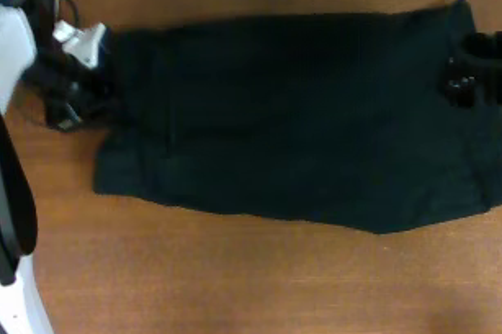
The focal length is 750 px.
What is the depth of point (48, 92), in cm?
82.6
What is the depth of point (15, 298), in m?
0.58
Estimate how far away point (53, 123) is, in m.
0.87
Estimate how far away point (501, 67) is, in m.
0.64
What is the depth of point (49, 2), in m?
0.83
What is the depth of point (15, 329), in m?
0.59
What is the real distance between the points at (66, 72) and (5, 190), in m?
0.30
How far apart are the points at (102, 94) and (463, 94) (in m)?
0.41
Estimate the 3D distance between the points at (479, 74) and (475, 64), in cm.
1.0
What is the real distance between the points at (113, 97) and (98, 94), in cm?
2.4
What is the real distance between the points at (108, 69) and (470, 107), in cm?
42.2
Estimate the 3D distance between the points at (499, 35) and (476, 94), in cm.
5.6
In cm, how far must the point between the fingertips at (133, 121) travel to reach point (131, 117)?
1.1
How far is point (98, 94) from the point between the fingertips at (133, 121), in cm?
10.3
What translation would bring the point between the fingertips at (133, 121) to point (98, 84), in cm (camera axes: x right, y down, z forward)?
-2.1, -4.4, -9.1
